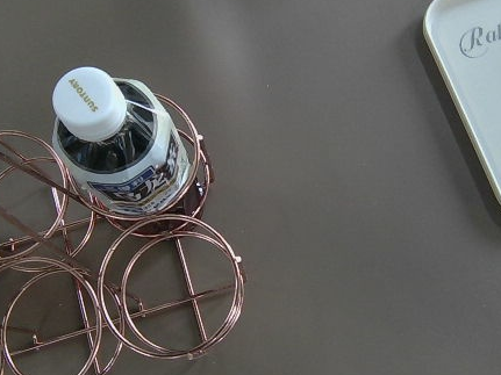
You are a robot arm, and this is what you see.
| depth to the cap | 245 mm. |
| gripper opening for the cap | 30 mm. |
